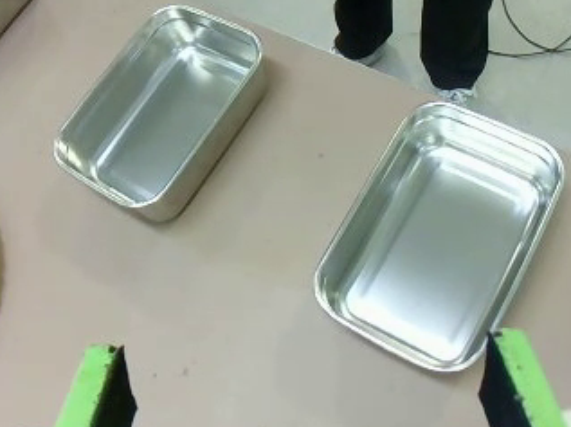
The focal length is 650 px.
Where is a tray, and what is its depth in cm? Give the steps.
Location: (422, 269)
Endpoints: (364, 188), (519, 276)
Size in the image = √((519 − 364)² + (276 − 188)²) = 178 px
Physical size ≈ 13.5 cm
Depth = focal length × physical size / size in the image = 650 × 13.5 / 178 = 49.3 cm
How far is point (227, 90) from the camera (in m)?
0.60
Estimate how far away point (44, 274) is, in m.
0.56
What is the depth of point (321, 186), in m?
0.54
